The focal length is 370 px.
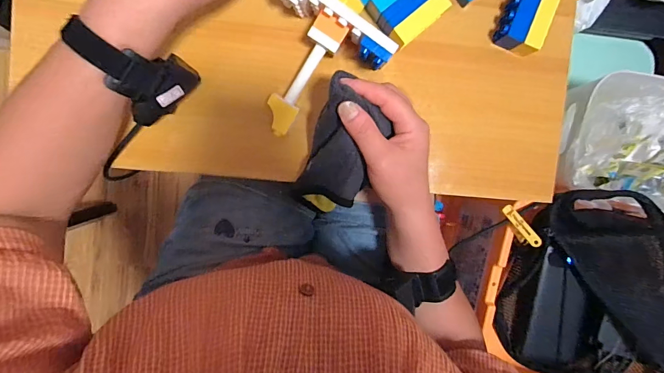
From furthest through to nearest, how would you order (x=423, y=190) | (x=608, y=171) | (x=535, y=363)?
(x=608, y=171) > (x=535, y=363) > (x=423, y=190)

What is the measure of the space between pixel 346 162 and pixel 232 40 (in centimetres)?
18.7

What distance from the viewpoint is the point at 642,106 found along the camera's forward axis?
481 millimetres

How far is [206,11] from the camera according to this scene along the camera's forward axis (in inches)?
15.27

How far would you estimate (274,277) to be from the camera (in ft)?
1.06

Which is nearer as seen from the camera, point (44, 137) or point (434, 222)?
point (44, 137)

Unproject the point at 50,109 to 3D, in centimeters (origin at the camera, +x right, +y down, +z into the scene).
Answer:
(-21.4, -5.9, 28.8)

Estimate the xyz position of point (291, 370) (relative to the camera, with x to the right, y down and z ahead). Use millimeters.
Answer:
(-27, 125, 258)

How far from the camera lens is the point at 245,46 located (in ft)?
1.31

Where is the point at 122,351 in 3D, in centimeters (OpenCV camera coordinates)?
(-13.5, 10.6, 24.8)

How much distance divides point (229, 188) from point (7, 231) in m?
0.21

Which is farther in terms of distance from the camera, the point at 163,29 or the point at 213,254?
the point at 213,254

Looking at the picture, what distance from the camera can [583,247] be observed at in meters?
0.45

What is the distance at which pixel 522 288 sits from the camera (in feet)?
1.58

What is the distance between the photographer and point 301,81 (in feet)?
1.24

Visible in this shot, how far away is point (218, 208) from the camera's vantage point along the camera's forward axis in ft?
1.48

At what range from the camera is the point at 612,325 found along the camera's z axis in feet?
1.49

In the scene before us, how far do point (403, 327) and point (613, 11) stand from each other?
789 millimetres

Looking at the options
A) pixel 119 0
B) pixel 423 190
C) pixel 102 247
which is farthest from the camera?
pixel 102 247

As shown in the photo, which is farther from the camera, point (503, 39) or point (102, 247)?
point (102, 247)

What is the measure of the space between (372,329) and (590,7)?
591 mm

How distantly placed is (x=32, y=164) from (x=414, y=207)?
0.31 metres

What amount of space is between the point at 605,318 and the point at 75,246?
1.07 metres
